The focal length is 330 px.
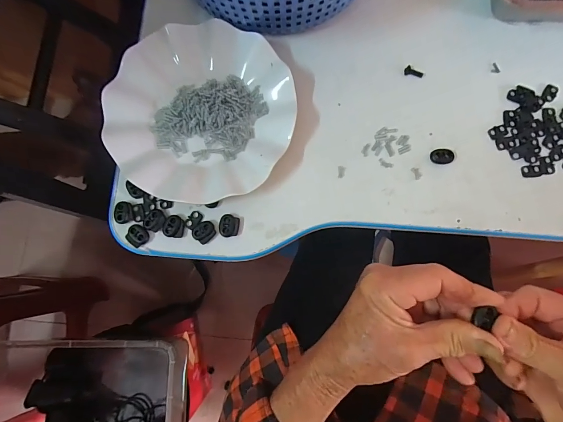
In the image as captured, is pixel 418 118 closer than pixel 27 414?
Yes

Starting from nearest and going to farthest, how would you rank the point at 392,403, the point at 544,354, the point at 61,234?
the point at 544,354 → the point at 392,403 → the point at 61,234

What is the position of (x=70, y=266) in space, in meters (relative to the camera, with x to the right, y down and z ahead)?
(-0.646, 0.171, 1.001)

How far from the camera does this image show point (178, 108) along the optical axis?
32.6cm

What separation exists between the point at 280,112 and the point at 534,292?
254mm

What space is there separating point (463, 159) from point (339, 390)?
0.780ft

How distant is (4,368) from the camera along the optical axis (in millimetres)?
953

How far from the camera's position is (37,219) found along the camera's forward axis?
1.03m

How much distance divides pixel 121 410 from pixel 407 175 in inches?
24.39

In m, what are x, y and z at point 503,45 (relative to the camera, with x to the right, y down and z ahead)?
(0.230, -0.172, 0.339)

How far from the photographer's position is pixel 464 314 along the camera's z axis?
0.755ft

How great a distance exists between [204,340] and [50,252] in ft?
2.02

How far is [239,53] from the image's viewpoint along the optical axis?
1.094ft

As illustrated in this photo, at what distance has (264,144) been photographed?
1.024 feet

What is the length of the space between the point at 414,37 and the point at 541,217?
0.716 feet

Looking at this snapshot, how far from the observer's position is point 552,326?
0.757ft

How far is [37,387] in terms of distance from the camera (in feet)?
1.78

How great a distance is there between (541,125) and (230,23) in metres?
0.32

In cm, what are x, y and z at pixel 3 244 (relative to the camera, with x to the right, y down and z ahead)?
(-77.2, 9.4, 90.8)

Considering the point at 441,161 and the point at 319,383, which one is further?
the point at 441,161

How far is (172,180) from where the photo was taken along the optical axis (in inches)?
12.15

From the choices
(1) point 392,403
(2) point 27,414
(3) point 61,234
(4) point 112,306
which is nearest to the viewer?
(1) point 392,403

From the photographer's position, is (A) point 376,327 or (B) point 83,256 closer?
(A) point 376,327
